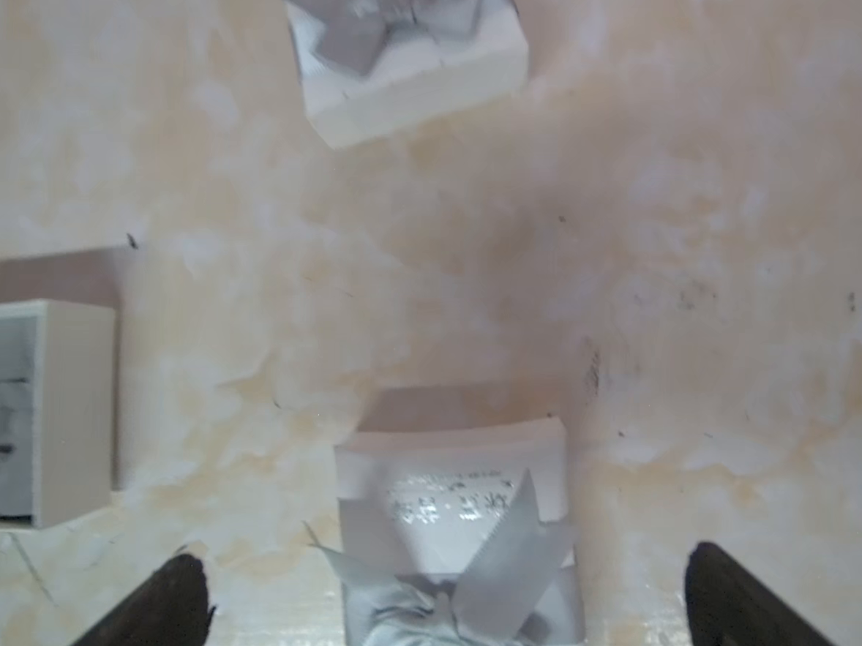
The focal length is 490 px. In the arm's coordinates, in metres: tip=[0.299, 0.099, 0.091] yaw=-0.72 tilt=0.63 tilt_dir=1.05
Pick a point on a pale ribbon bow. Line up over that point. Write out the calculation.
Pale ribbon bow: at (510, 573)
Spot straight below the gripper: (476, 502)
Offset right in the picture ~ 0.011 m
Offset up in the picture ~ -0.018 m
Picture right, in the arm's axes = (cos(yaw), sin(yaw)) = (cos(-0.72), sin(-0.72)) = (0.752, -0.659)
Picture up, in the arm's axes = (-sin(yaw), cos(yaw)) = (0.659, 0.752)
Move = offset right * picture right + offset up * picture up = 0.011 * (0.752, -0.659) + (-0.018) * (0.659, 0.752) = (-0.004, -0.021) m
New position = tip + move = (0.299, 0.099) + (-0.004, -0.021) = (0.295, 0.078) m
Distance to move = sqrt((-0.004)**2 + (-0.021)**2) = 0.021 m
Already lined up (within 0.02 m)? 0.021 >= 0.02, so no
